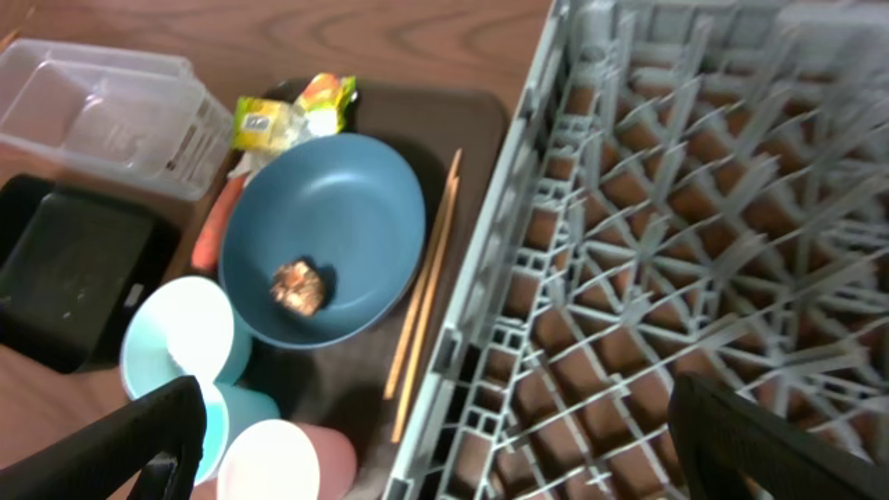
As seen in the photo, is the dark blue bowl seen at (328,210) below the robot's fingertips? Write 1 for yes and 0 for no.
0
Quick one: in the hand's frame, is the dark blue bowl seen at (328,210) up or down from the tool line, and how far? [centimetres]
Down by 8.5 centimetres
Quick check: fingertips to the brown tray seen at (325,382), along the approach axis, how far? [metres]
0.244 metres
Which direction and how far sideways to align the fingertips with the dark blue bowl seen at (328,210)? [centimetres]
Left by 11.6 centimetres
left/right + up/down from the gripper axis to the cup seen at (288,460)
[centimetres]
Left by 10.5 centimetres; down by 18.8 centimetres
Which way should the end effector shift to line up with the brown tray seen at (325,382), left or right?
Left
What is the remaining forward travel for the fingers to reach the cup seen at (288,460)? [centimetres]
14.6 centimetres
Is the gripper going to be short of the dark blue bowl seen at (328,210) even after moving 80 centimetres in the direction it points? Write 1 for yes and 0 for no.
0
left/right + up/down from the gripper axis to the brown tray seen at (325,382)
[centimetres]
Left by 10.4 centimetres; down by 20.6 centimetres
